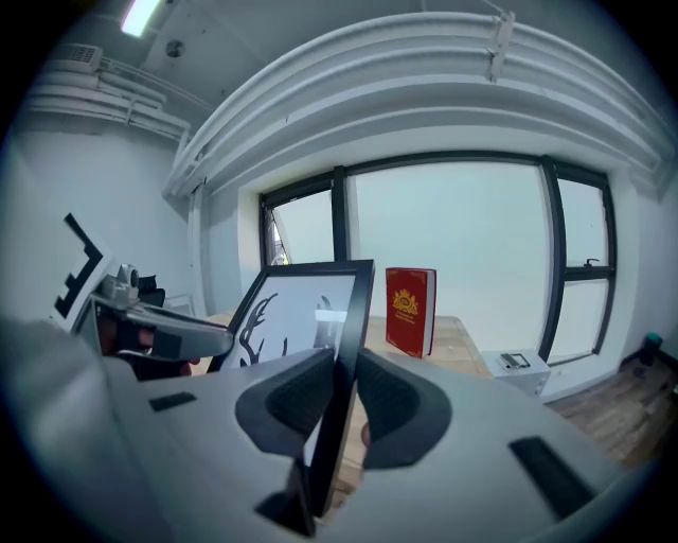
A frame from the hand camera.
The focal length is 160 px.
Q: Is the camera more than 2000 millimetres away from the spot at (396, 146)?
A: no
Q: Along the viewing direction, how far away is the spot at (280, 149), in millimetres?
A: Looks like 1037 millimetres.
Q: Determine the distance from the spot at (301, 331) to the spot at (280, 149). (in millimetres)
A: Best guess: 1435 millimetres.
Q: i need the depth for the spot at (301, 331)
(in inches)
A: About 5.1 inches.
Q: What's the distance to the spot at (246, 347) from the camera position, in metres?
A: Roughly 0.133 metres from the viewpoint.
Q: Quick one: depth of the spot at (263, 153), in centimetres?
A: That's 110.4 centimetres.
